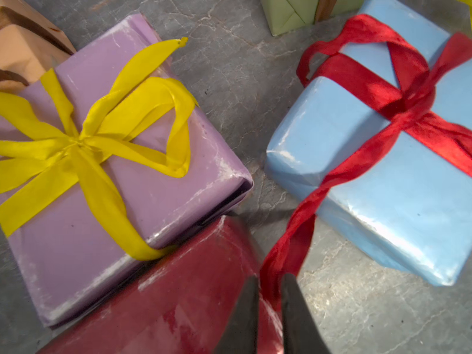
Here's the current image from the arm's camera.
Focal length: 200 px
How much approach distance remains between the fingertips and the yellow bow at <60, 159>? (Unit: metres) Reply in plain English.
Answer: Projected onto the approach axis, the distance from the fingertips to the yellow bow at <60, 159> comes to 0.046 metres.
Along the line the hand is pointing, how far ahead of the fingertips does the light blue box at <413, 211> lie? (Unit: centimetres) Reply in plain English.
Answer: Looking down the gripper's axis, the fingertips are behind the light blue box at <413, 211> by 3.0 centimetres.
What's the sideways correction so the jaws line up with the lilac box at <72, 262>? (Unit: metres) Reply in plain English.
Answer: The TCP must translate sideways to align with the lilac box at <72, 262>, by 0.110 metres left.
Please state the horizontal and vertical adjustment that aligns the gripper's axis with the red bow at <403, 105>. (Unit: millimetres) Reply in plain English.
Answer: The sideways and vertical offset from the gripper's axis to the red bow at <403, 105> is 85 millimetres right and 68 millimetres up.
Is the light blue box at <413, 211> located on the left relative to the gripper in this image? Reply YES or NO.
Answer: NO
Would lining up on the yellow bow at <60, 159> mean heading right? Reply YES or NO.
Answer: NO
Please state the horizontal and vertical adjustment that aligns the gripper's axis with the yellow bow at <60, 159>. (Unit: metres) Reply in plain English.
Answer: The alignment correction needed for the yellow bow at <60, 159> in the end effector's frame is 0.121 metres left and 0.043 metres up.
